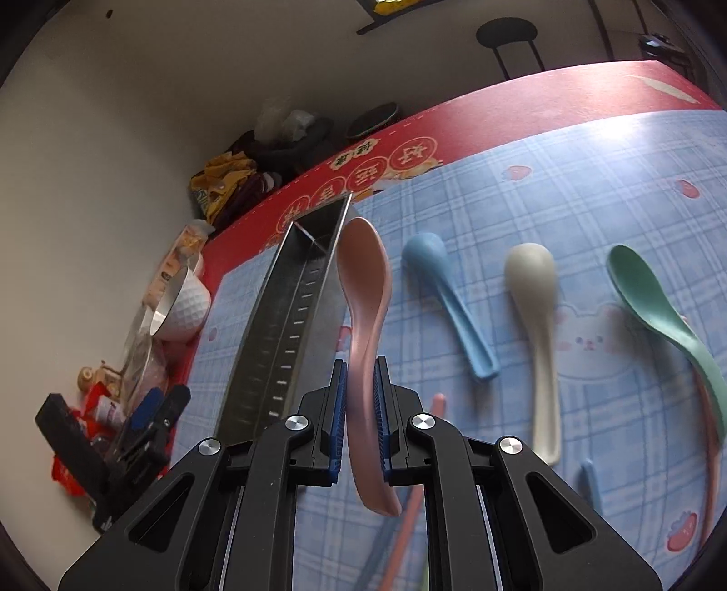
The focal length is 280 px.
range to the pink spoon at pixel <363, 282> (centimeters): 13.7
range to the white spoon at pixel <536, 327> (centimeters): 13.9
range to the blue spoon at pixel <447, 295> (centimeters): 18.8
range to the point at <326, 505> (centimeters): 16.2
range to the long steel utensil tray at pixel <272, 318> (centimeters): 28.4
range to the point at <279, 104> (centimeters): 80.6
